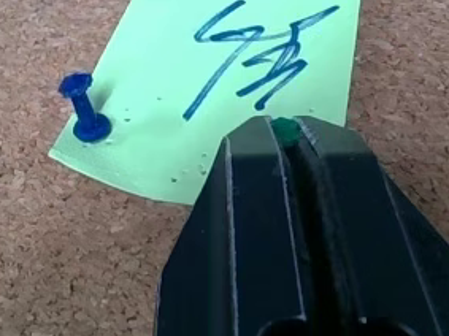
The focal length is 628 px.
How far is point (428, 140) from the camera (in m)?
0.112
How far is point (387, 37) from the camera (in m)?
0.130
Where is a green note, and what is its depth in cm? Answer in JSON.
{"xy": [252, 43], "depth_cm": 13.3}
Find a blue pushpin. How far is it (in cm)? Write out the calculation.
Position in the image: (84, 110)
Opposite edges: (70, 73), (97, 141)
Apparent span = √((97 − 70)² + (141 − 73)²) = 73 px
Actual span ≈ 1.4 cm
Depth = focal length × actual span ÷ apparent span = 628 × 1.4 ÷ 73 = 12.0 cm
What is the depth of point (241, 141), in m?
0.089
